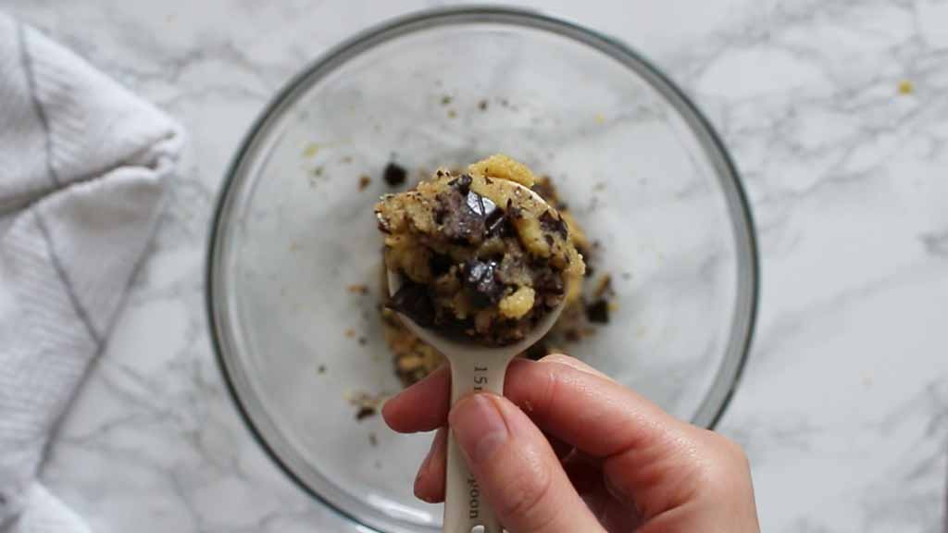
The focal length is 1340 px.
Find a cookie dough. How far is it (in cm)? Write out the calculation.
Location: (478, 253)
Edge pixels: (378, 216), (579, 284)
Size in pixels = √((579 − 378)² + (284 − 216)²) = 212 px
Physical size ≈ 5.0 cm
Depth = focal length × physical size / size in pixels = 1340 × 5.0 / 212 = 31.6 cm
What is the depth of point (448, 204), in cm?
31.2
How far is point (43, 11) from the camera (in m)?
0.427
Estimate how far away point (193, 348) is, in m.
0.421
